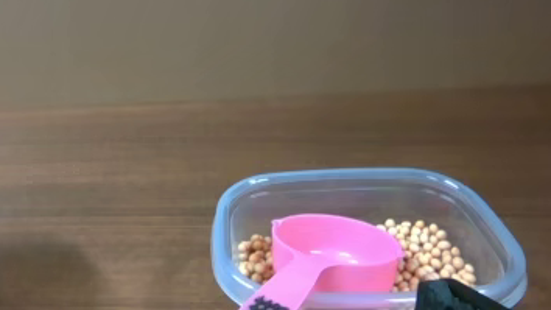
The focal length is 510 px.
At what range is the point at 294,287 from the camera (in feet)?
0.818

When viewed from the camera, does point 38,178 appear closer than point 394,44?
Yes

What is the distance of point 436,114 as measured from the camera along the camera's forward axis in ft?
1.952

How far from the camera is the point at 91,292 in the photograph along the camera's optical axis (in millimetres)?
345

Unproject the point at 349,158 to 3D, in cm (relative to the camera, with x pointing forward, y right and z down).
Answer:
(51.0, 6.8, 0.2)

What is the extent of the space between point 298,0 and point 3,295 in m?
0.425

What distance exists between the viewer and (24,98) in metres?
0.595

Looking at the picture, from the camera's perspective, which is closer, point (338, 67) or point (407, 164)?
point (407, 164)

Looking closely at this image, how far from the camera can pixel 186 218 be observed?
1.379ft

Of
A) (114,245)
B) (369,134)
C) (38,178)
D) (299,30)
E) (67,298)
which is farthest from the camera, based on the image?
(299,30)

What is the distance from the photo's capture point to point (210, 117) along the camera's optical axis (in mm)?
586

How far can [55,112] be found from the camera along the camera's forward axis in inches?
23.28

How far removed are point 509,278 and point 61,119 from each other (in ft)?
1.610

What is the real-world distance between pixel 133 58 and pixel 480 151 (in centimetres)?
38.6

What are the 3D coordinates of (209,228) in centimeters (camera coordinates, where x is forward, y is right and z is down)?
(41.2, -5.5, 5.9)

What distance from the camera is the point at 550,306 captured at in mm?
357

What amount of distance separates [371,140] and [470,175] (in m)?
0.097

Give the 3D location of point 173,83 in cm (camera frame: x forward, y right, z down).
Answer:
(60.9, -12.6, -8.8)

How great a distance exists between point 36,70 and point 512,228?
51.9 centimetres

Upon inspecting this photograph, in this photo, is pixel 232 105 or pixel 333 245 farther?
pixel 232 105

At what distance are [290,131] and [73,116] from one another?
0.856 feet

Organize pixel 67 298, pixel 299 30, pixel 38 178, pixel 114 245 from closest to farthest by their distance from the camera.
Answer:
pixel 67 298, pixel 114 245, pixel 38 178, pixel 299 30

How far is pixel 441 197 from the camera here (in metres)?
0.344
